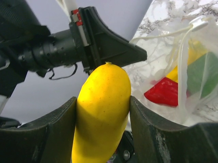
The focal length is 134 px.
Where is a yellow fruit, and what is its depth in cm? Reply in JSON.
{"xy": [102, 118], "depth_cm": 11.8}
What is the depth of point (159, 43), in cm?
47.7
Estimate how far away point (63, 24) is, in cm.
54.7
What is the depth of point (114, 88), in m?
0.124
